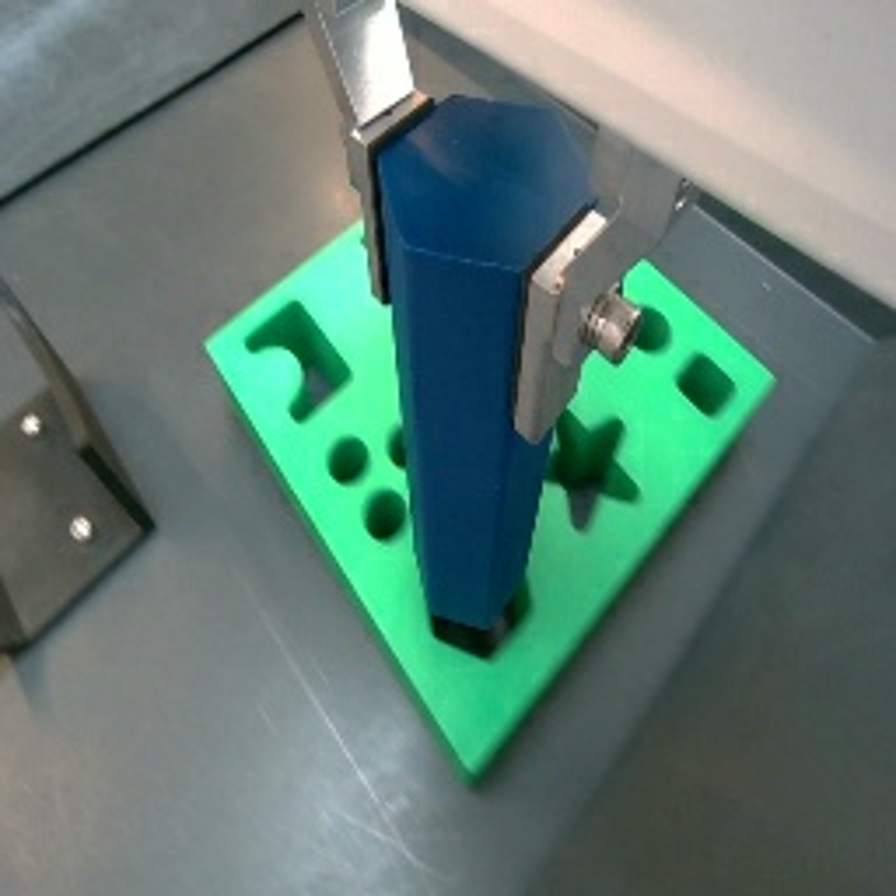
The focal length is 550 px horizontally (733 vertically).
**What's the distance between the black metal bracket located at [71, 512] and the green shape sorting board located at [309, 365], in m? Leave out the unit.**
0.157

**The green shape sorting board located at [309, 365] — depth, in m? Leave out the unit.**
0.364

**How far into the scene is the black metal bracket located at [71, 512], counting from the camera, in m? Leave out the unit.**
0.326

